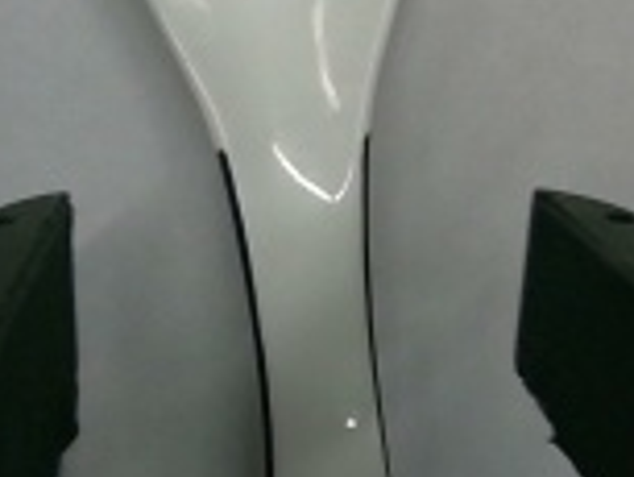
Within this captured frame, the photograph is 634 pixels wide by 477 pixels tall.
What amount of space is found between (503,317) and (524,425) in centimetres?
1.5

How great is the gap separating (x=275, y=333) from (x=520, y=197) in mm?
39

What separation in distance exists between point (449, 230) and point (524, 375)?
3.1cm

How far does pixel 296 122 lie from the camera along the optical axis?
0.120 m

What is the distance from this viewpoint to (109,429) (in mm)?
119

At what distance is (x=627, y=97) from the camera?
0.426ft

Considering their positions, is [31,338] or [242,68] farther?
[242,68]

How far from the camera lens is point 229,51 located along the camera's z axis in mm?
118

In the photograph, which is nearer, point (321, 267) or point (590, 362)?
point (590, 362)

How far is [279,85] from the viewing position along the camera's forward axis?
0.392ft

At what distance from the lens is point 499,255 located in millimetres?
127

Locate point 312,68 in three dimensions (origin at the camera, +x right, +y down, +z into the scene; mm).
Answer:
(-1, -23, 120)

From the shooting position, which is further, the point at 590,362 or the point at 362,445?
the point at 362,445

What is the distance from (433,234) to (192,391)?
39 mm

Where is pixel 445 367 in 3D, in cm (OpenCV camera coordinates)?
(1.7, 1.7, 12.6)

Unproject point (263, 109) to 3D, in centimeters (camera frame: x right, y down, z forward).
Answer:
(-0.7, -1.7, 11.9)

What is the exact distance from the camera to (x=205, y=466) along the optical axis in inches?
4.78

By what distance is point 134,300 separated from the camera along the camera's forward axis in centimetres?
11.9

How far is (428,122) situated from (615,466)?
0.056 m

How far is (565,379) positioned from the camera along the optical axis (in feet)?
0.301
